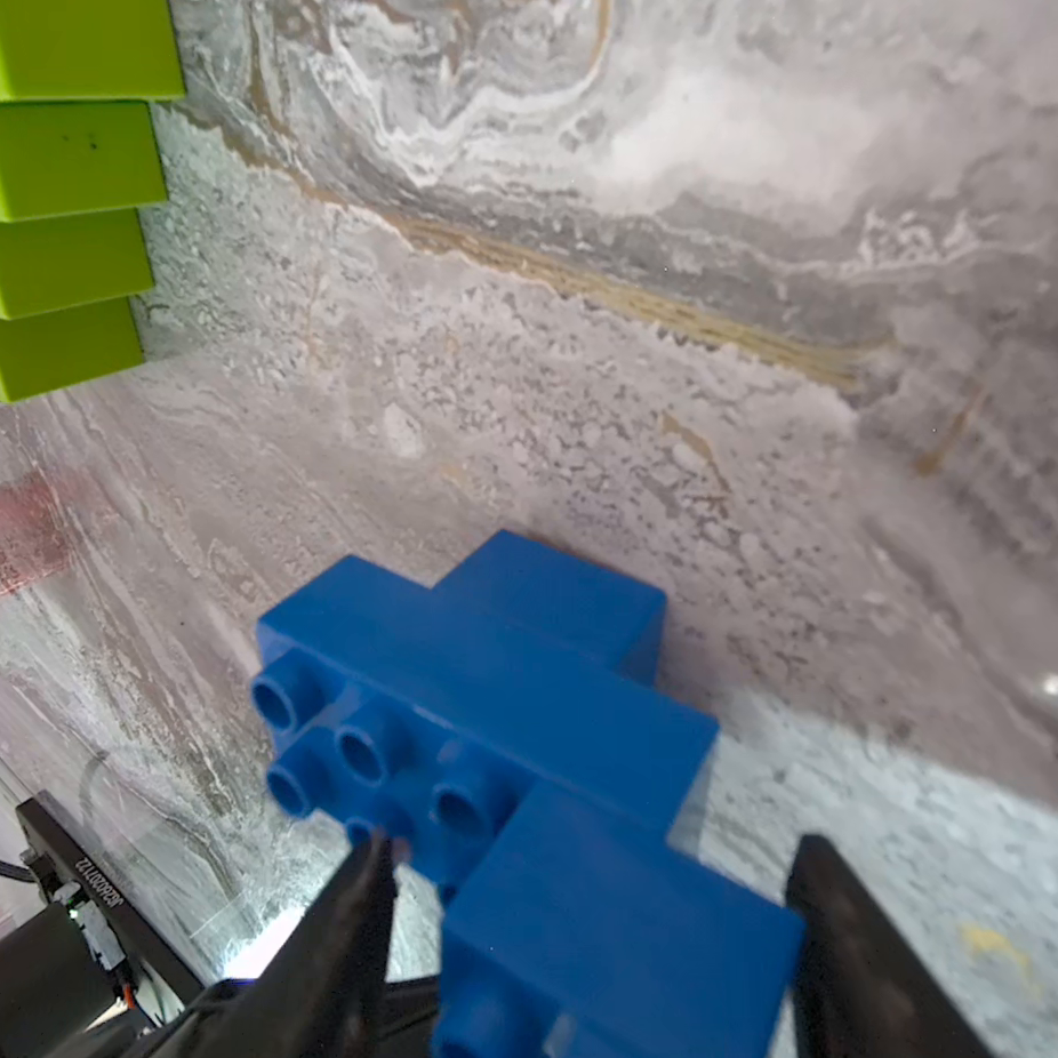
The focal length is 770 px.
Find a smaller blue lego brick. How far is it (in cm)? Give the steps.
Location: (596, 932)
Endpoints: (442, 929), (772, 1032)
Size in pixels = sqrt((772 - 442)^2 + (1032 - 929)^2) = 346 px
Actual size ≈ 3.3 cm
Distance from the camera = focal length * actual size / size in pixels = 770 * 3.3 / 346 = 7.3 cm
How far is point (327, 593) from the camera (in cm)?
12.0
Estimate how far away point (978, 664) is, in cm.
9.5
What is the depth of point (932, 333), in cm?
8.6
